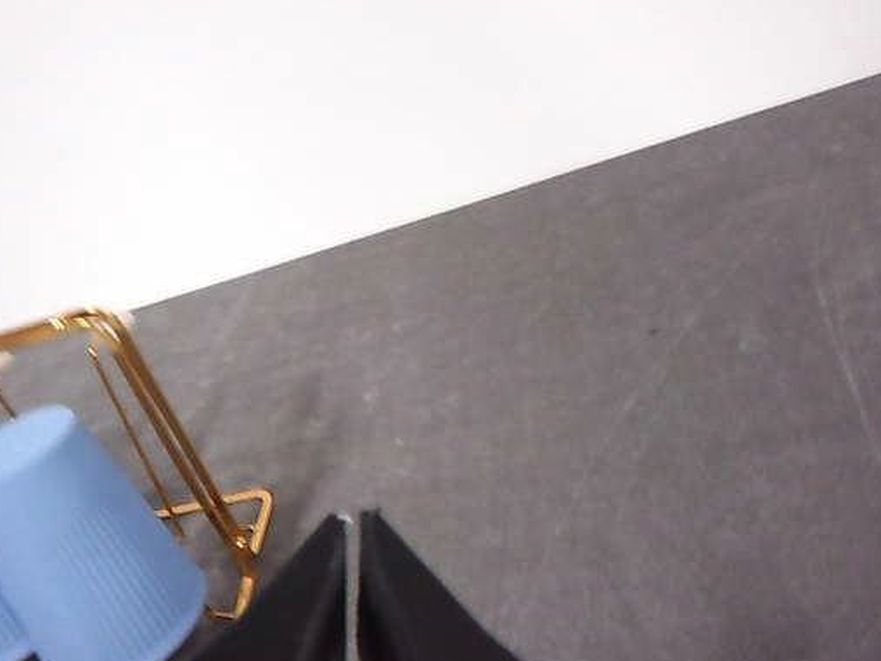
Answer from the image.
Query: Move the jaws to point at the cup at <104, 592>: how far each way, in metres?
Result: 0.10 meters left and 0.15 meters down, roughly.
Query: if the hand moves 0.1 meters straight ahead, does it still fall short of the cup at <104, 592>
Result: Yes.
